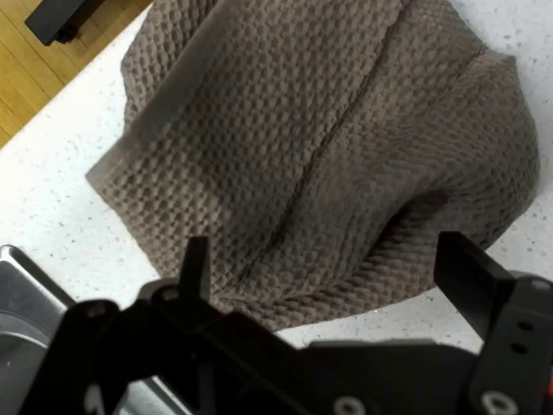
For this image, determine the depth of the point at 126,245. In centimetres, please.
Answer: 24.9
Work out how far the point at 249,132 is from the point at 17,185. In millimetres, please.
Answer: 159
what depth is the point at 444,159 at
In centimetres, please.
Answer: 17.5
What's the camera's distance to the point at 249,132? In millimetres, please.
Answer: 172
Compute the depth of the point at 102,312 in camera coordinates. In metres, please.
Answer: 0.104
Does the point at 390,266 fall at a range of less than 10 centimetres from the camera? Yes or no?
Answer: no
